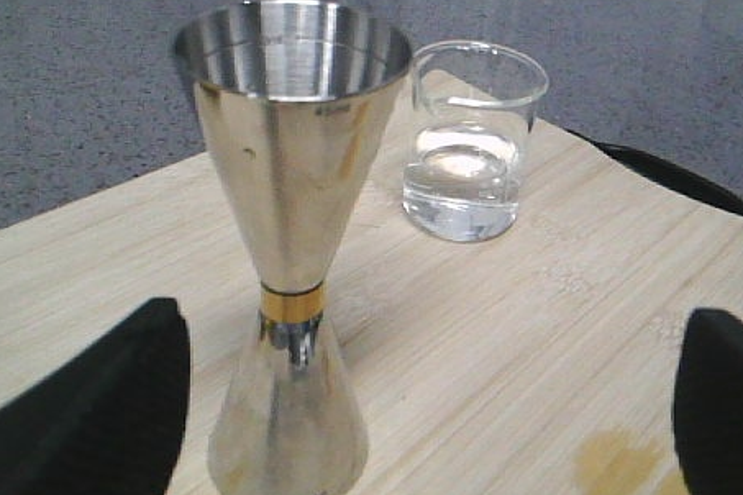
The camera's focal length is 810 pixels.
Relative to where the gripper currently aims, the jigger seen at (296, 79) lies 3 centimetres left and 2 centimetres up.
The forward distance from the fingertips along the gripper's axis to the jigger seen at (296, 79) is 7 centimetres.
